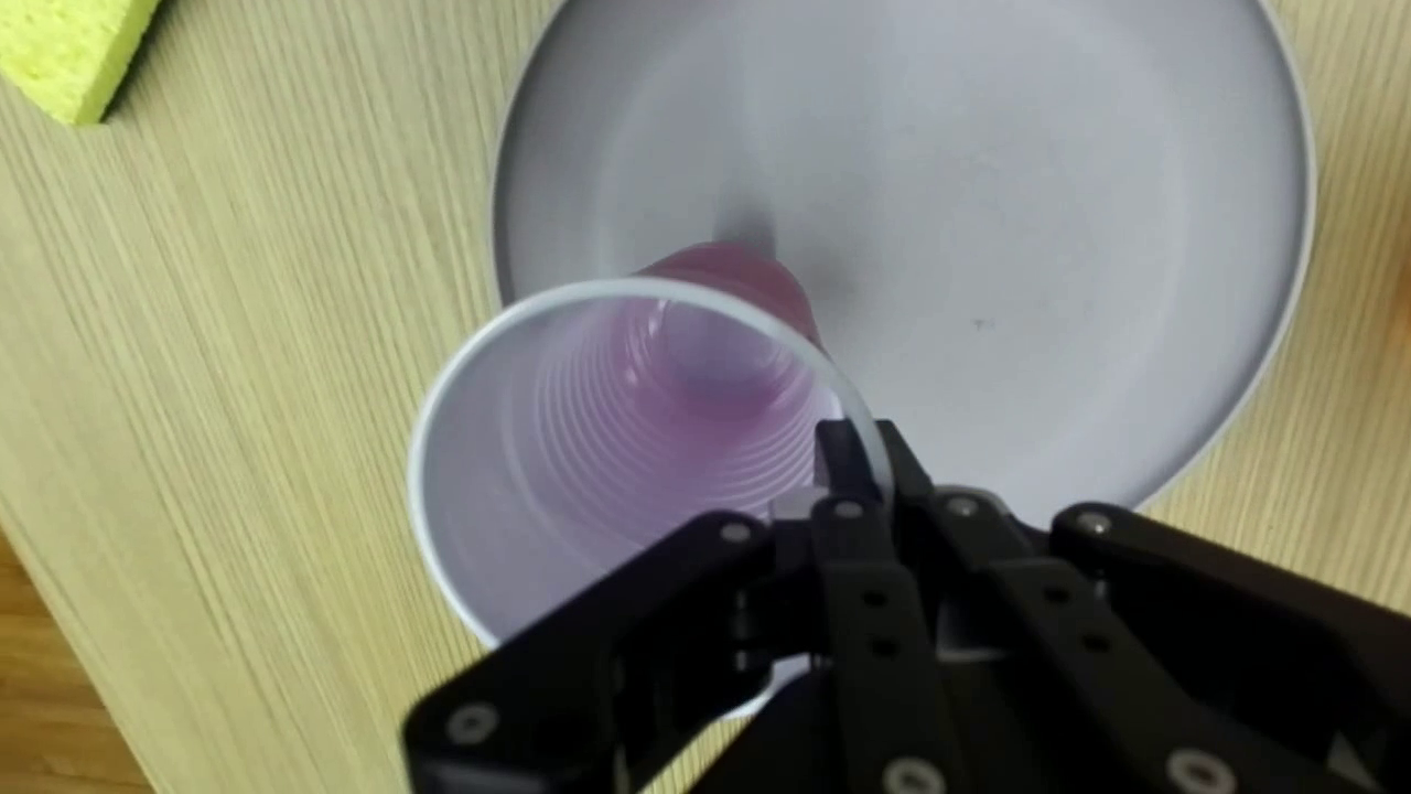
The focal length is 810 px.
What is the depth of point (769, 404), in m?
0.250
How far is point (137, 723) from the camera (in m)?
0.452
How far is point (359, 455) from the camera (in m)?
0.353
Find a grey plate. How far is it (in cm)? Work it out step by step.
Pixel: (1048, 220)
Edge pixels: (496, 260), (1304, 260)
Size in pixels = 1304 − 496 = 808 px
Physical size ≈ 26.9 cm
Depth = focal length × physical size / size in pixels = 810 × 26.9 / 808 = 27.0 cm
